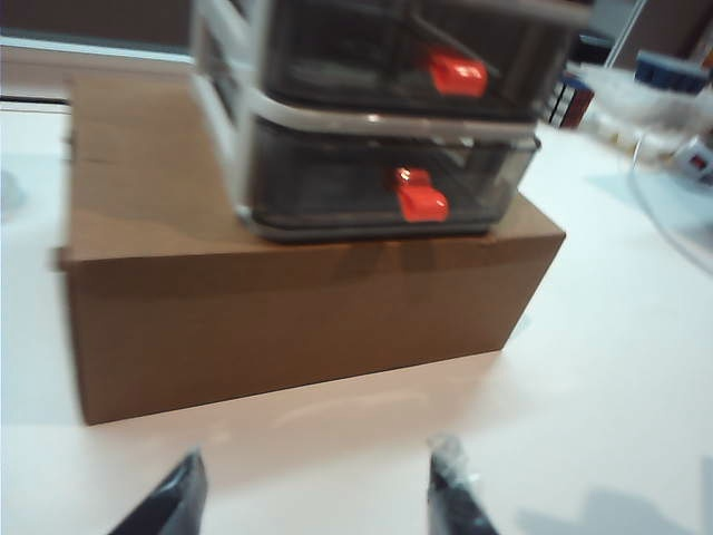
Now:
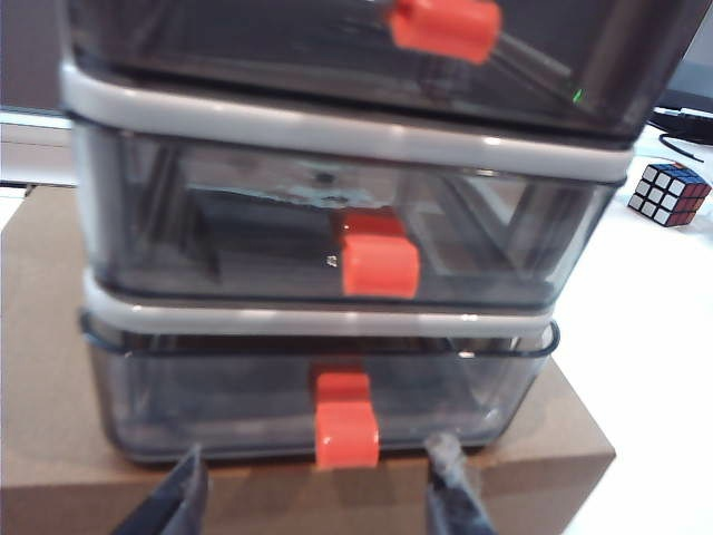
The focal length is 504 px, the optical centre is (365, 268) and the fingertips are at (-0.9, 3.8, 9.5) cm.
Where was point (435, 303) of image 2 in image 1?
[471, 115]
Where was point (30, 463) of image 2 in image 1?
[203, 242]
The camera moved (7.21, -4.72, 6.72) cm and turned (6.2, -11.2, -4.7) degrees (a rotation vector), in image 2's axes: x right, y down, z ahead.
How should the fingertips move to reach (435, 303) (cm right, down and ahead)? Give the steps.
Same point in image 1: (471, 115)
Lens distortion: small
Corrected for the turn = (471, 115) rotated by (-6.2, 11.2, 4.7) degrees = (586, 179)
Shift in x = 586 − 435 = 151 px
Pixels from centre = 586 − 365 = 221 px
Depth = (focal length × move right − pixels from centre × move ahead) / shift = (504 × 7.21 − 221 × 6.72) / 151 = (3633.84 − 1485.12) / 151 = 2148.72 / 151 = 14.2 cm
Right of the camera = (x − centre x) × depth / focal length = (435 − 365) × 14.2 / 504 = 2.0 cm
Down from the camera = (y − centre y) × depth / focal length = (303 − 268) × 14.2 / 504 = 1.0 cm
From the fingertips = (right, down, depth) − fingertips = (2.0, 1.0, 14.2) − (-0.9, 3.8, 9.5) = (2.9, -2.8, 4.7) cm
Between the fingers? no
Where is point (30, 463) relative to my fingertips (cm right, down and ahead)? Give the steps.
Same point in image 1: (203, 242)
Lens distortion: small
Corrected for the turn = (203, 242) rotated by (-6.2, 11.2, 4.7) degrees = (307, 288)
Shift in x = 307 − 30 = 277 px
Pixels from centre = 307 − 365 = -58 px
Depth = (focal length × move right − pixels from centre × move ahead) / shift = (504 × 7.21 − (-58) × 6.72) / 277 = (3633.84 − (-389.76)) / 277 = 4023.6 / 277 = 14.5 cm
Right of the camera = (x − centre x) × depth / focal length = (30 − 365) × 14.5 / 504 = -9.6 cm
Down from the camera = (y − centre y) × depth / focal length = (463 − 268) × 14.5 / 504 = 5.6 cm
From the fingertips = (right, down, depth) − fingertips = (-9.6, 5.6, 14.5) − (-0.9, 3.8, 9.5) = (-8.7, 1.8, 5.0) cm
Between the fingers? no
